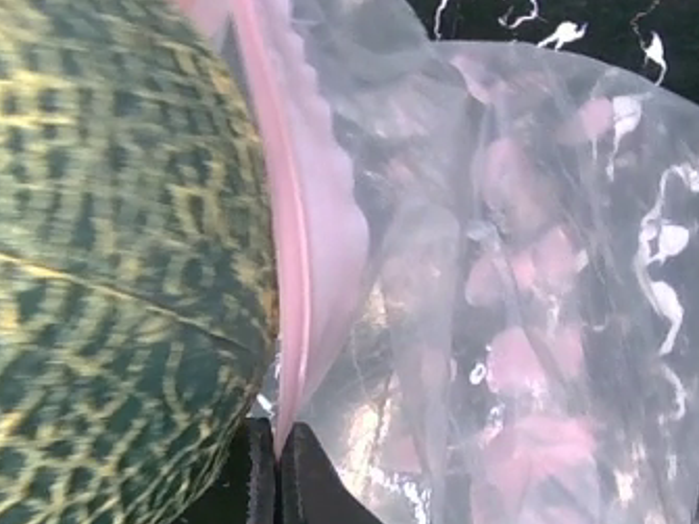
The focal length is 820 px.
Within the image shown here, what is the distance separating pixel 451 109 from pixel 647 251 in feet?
0.384

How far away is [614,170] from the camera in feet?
1.294

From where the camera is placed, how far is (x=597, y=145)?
39.8 cm

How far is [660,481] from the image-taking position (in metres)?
0.379

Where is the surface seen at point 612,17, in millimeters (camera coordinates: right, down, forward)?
(121, -112, 399)

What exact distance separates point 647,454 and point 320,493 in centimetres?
31.6

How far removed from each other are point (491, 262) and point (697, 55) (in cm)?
12.9

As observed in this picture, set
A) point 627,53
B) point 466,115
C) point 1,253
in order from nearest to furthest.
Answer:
point 1,253 → point 627,53 → point 466,115

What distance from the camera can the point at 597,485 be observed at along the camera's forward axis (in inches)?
15.70

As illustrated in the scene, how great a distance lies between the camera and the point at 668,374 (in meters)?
0.380

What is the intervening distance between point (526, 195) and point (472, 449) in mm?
131

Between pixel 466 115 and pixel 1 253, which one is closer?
pixel 1 253

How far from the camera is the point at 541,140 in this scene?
407 millimetres

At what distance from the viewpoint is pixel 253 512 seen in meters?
0.099

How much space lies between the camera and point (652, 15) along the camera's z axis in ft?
1.287

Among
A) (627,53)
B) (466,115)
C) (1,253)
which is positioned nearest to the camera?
(1,253)

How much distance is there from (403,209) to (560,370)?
0.363 feet

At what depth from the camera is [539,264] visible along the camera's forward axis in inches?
16.12

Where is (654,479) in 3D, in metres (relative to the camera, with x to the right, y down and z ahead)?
(0.141, 0.101, 0.381)

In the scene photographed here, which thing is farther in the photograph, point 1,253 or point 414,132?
point 414,132

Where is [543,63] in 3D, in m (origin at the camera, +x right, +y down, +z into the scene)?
(0.092, -0.094, 0.408)

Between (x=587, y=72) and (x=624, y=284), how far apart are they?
102 millimetres

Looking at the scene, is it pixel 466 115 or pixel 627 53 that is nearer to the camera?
pixel 627 53
